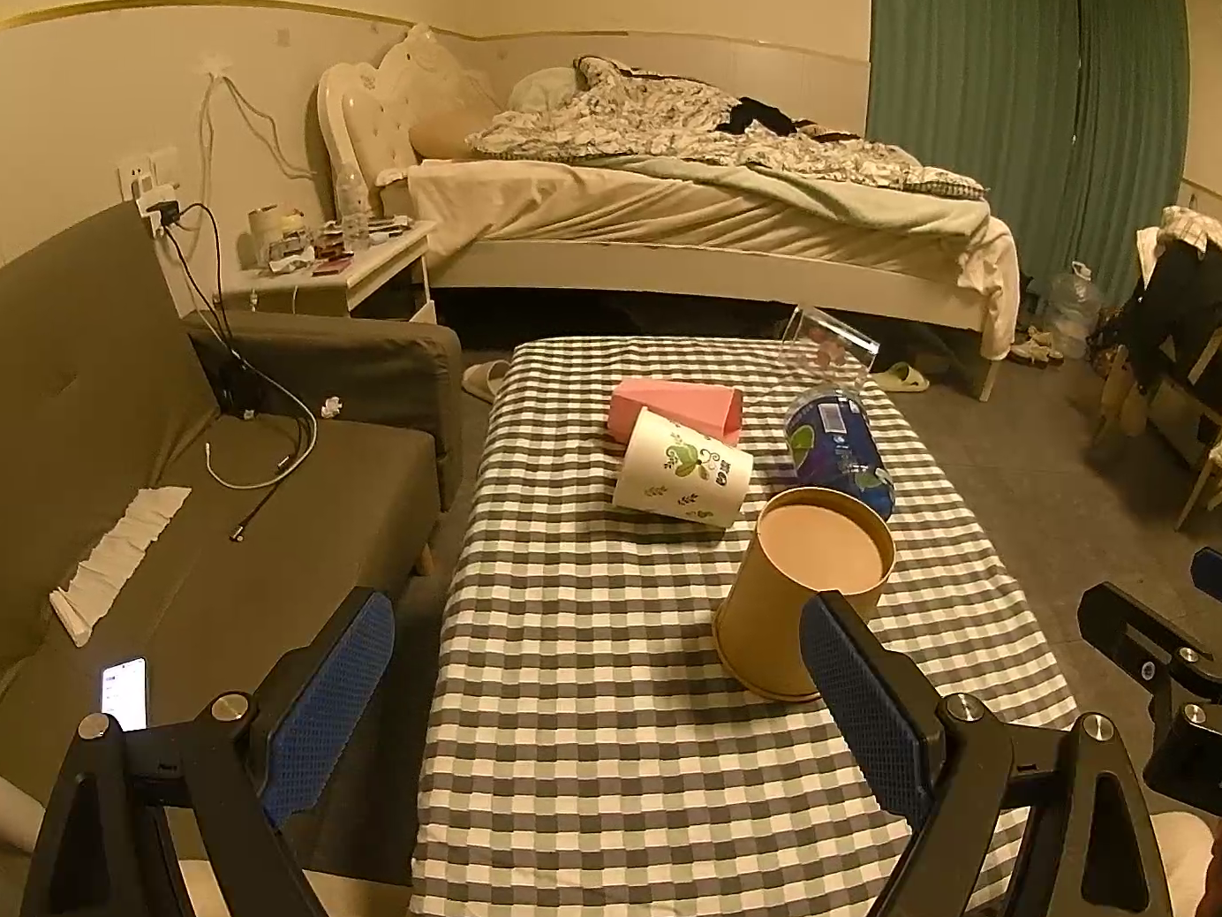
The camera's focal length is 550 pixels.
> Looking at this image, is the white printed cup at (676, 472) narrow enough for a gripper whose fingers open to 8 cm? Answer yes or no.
yes
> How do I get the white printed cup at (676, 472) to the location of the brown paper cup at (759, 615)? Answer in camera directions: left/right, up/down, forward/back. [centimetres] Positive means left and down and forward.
(-2.9, 6.6, -9.1)
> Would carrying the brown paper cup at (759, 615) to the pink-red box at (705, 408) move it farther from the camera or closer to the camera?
farther
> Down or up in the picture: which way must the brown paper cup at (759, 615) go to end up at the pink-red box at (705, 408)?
up
